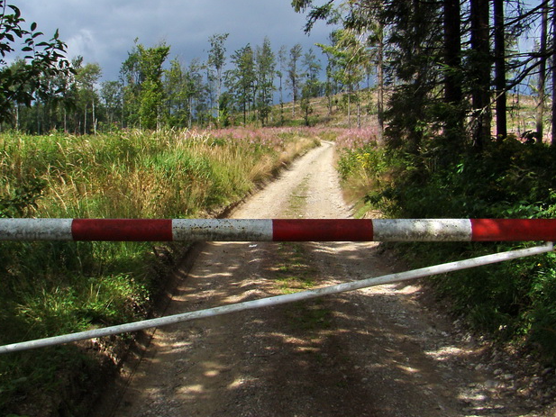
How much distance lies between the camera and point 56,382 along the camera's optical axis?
2.97m

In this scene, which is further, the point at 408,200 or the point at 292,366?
the point at 408,200

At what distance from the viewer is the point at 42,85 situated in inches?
172

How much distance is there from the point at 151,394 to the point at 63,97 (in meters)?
2.78

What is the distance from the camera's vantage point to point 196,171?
10404 mm

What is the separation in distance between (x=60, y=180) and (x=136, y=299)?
3.35 metres

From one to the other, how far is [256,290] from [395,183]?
5668 mm

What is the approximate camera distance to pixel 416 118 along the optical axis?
29.0ft

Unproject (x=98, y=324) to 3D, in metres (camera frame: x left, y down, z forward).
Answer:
(1.47, 0.95, 3.93)

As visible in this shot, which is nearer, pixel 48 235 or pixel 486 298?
pixel 48 235

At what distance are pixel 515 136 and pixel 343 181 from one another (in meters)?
7.31

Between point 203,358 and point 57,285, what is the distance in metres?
1.44

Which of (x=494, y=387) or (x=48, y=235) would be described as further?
(x=494, y=387)

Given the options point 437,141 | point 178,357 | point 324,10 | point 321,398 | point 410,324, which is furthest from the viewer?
point 324,10

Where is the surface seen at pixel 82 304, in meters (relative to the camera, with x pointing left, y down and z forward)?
(1.65, 0.81, 4.04)

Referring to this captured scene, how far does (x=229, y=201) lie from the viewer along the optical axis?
11.2 meters

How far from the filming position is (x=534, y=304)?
4.25 m

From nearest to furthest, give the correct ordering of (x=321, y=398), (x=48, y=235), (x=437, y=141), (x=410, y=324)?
(x=48, y=235) → (x=321, y=398) → (x=410, y=324) → (x=437, y=141)

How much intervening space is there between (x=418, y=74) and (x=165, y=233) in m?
7.62

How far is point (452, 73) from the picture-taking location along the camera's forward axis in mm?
6681

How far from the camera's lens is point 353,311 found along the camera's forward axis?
5.23 m

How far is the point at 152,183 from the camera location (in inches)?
315

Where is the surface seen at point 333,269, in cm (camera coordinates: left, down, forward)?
(-76, 84, 688)
